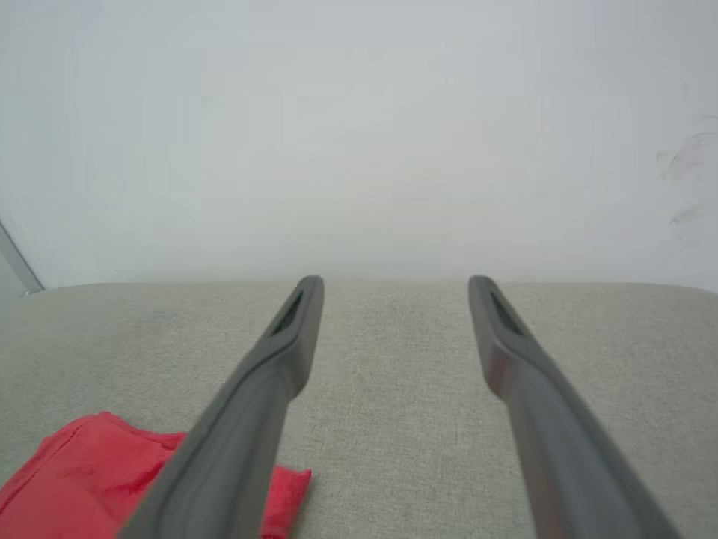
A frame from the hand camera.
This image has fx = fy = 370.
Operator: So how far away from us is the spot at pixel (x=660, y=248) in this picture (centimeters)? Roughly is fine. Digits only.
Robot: 55
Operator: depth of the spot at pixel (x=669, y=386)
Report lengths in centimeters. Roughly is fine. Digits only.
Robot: 28
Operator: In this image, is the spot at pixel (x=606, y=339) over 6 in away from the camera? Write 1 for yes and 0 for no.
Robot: 1
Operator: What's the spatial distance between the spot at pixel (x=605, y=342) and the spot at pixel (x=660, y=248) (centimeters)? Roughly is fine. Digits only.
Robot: 35
